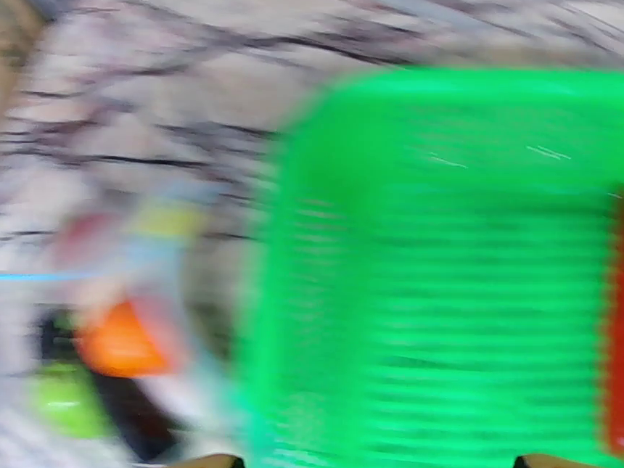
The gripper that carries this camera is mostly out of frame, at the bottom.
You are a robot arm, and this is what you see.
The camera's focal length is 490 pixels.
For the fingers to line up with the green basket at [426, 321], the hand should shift 2.6 cm right.
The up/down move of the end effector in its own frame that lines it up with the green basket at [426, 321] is 12.9 cm down.
